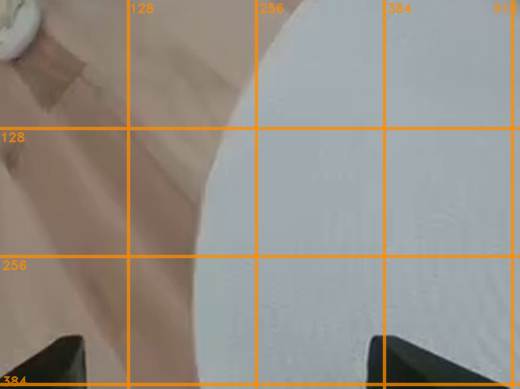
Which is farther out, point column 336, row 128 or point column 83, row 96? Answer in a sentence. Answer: Point column 83, row 96 is further.
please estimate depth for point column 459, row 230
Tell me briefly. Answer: Somewhere near 23.8 cm.
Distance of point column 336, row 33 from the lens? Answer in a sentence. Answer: It's about 29.5 cm away.
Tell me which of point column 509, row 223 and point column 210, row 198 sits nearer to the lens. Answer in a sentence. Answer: It's point column 509, row 223.
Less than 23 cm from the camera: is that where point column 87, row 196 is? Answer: No
